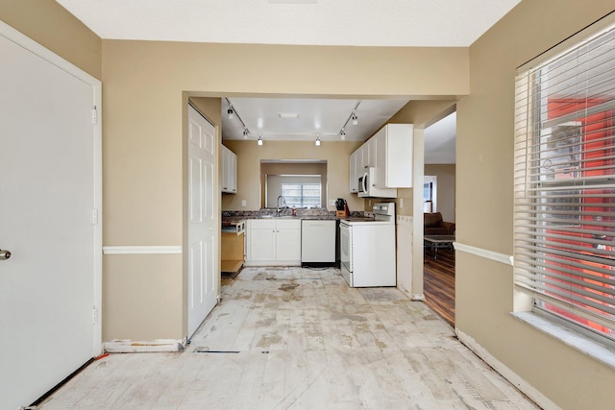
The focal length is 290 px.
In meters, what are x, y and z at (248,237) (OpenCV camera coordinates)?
(-1.06, 0.58, 5.12)

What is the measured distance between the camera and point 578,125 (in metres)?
1.45

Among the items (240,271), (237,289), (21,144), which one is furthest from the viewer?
(240,271)

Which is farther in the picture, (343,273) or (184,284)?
(343,273)

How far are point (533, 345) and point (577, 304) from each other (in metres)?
0.38

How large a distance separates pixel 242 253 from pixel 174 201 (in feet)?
9.74

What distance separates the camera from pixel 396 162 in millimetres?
3451

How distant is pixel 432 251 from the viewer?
6.34 meters

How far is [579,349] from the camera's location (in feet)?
4.42

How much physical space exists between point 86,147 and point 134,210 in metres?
0.53

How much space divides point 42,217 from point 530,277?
2.86 m

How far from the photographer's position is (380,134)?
371 centimetres

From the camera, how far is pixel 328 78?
7.47 ft

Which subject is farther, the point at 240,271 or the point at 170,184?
the point at 240,271

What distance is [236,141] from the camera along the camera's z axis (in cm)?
560

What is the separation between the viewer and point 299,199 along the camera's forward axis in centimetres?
845

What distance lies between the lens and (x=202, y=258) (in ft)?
9.15

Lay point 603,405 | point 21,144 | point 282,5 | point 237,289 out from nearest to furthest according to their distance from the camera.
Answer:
1. point 603,405
2. point 21,144
3. point 282,5
4. point 237,289

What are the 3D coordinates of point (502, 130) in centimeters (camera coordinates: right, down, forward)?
(130, -50, 192)

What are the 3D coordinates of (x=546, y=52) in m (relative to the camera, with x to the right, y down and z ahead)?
(1.32, -0.84, 1.58)

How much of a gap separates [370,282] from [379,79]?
259 centimetres

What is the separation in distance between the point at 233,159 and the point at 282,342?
11.9 ft

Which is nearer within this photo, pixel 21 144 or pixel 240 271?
pixel 21 144
